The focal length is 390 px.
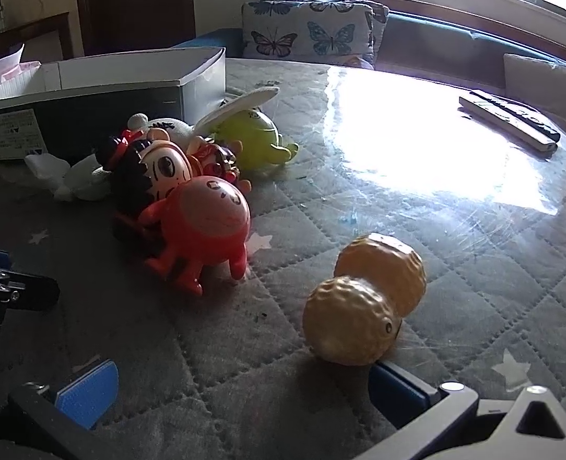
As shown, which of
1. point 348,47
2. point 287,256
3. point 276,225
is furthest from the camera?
point 348,47

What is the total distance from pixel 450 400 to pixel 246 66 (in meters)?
0.66

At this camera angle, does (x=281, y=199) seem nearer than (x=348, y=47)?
Yes

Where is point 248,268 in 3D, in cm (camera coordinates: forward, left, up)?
(22.6, 2.0, -2.3)

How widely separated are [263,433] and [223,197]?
12.0 centimetres

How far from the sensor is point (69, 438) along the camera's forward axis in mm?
55

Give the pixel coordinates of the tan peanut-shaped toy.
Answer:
(363, 298)

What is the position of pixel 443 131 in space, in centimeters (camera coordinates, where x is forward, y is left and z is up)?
(42.6, -19.2, 11.9)

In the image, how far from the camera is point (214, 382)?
0.539ft

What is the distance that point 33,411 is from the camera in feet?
0.20

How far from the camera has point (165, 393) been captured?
0.518ft

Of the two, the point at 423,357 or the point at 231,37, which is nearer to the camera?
the point at 423,357

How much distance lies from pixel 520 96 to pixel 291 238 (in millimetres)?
1839

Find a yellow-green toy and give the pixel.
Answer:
[254, 136]

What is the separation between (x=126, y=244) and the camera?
238 millimetres

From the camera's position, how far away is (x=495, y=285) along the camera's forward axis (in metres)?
0.22

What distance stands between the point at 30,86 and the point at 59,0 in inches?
92.77

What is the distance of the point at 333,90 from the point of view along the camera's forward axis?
0.53 meters

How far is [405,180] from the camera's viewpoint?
0.32 meters
